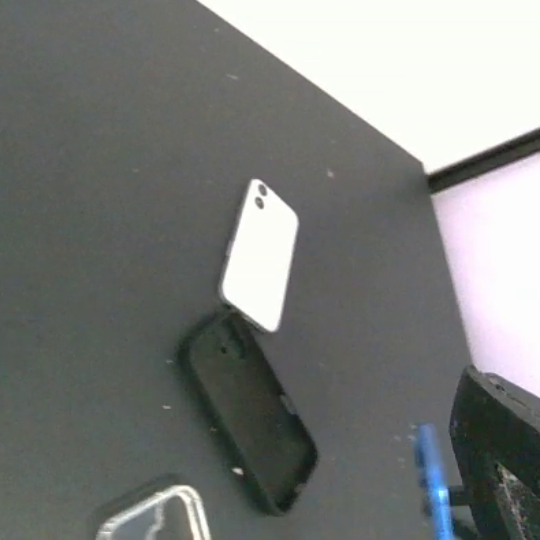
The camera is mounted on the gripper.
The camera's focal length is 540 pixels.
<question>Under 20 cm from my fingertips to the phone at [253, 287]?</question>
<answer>No.</answer>
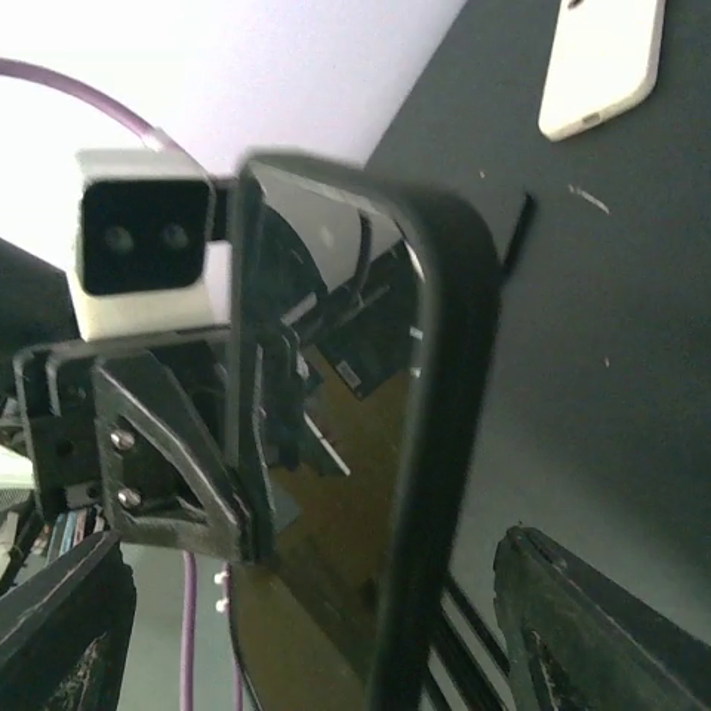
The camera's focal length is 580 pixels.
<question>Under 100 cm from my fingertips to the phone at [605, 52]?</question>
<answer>Yes.</answer>
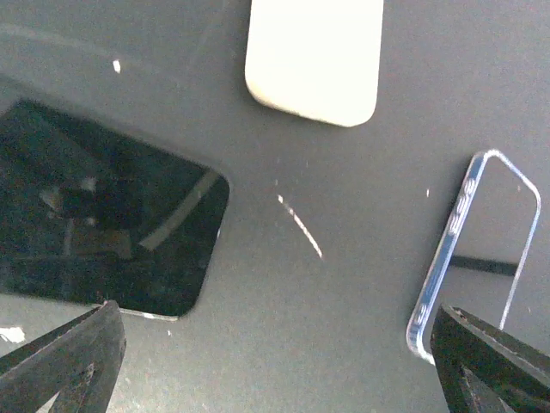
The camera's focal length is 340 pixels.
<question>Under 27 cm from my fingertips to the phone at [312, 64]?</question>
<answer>Yes.</answer>
